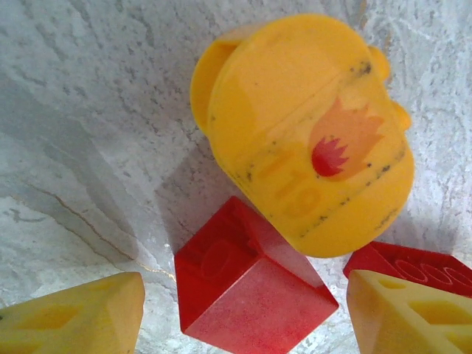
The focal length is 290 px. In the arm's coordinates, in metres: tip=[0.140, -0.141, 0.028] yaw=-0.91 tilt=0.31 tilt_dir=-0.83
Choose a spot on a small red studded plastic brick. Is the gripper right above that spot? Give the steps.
Small red studded plastic brick: pixel (253, 296)
Spot straight below the gripper: (243, 286)
Offset right in the picture ~ -0.001 m
Offset up in the picture ~ 0.010 m (as if seen from straight overhead; perspective puts the point's pixel below the landing spot)
Picture right, in the arm's axes = (cos(yaw), sin(yaw)) = (cos(-0.91), sin(-0.91)) = (0.614, -0.790)
Picture up, in the arm's axes = (-sin(yaw), cos(yaw)) = (0.790, 0.614)
Move = offset right * picture right + offset up * picture up = -0.001 * (0.614, -0.790) + 0.010 * (0.790, 0.614) = (0.007, 0.007) m
Target = tip + move = (0.140, -0.141) + (0.007, 0.007) = (0.147, -0.134) m
Distance to move = sqrt(0.007**2 + 0.007**2) = 0.010 m
Lined up (within 0.02 m)? 0.010 < 0.02, so yes
